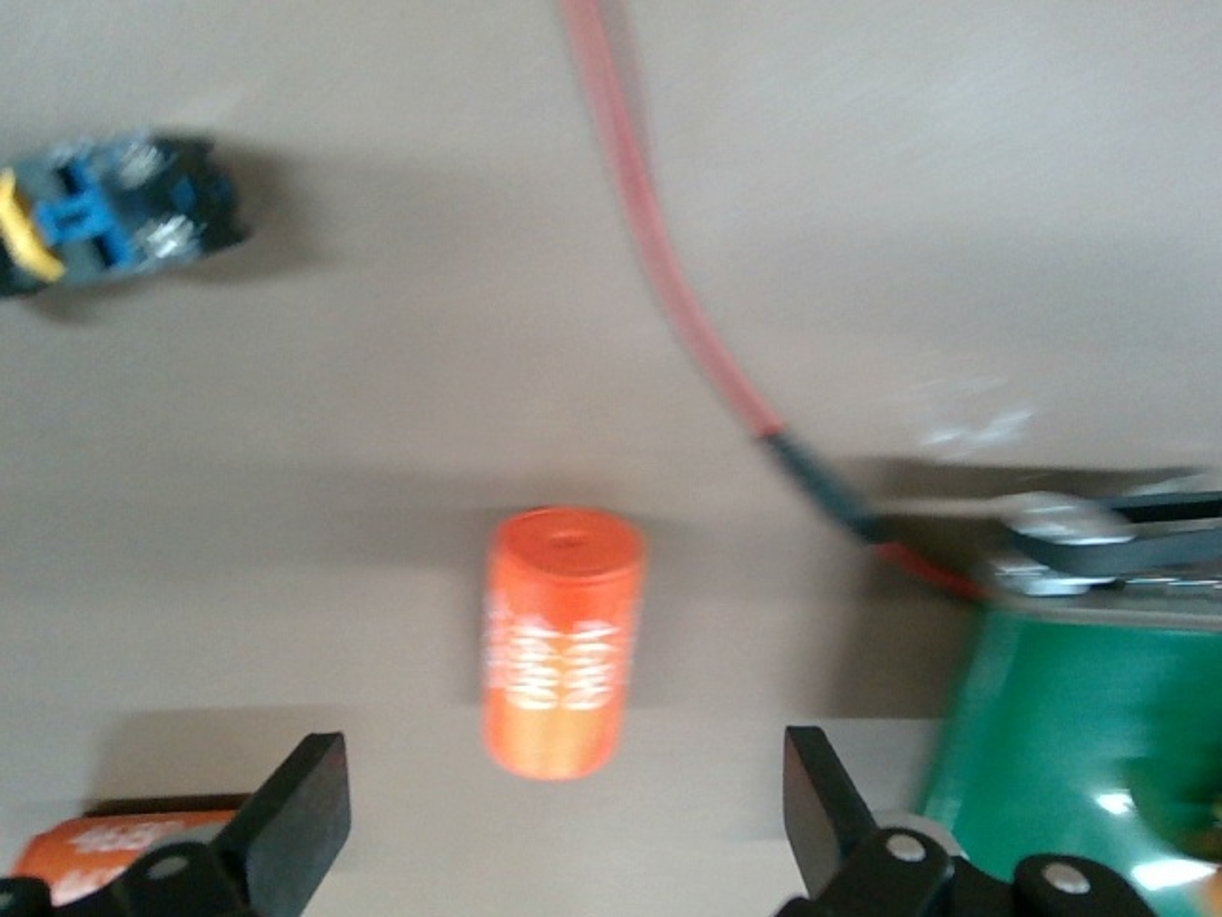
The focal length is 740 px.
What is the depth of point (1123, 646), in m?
0.211
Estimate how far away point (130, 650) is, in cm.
26.3
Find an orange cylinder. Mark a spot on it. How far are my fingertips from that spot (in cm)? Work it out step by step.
Where the fingertips would meet: pixel (570, 746), depth ≈ 16.4 cm
Orange cylinder: pixel (566, 564), depth ≈ 22.4 cm
Ahead = object depth - fingertip depth = 22.4 - 16.4 = 6.0 cm
Right of the fingertips ≈ -0.5 cm
Down from the fingertips ≈ -3.3 cm
Distance = √(ahead² + right² + down²) = √(6.0² + (-0.5)² + (-3.3)²) = 6.9 cm
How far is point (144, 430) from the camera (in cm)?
23.1
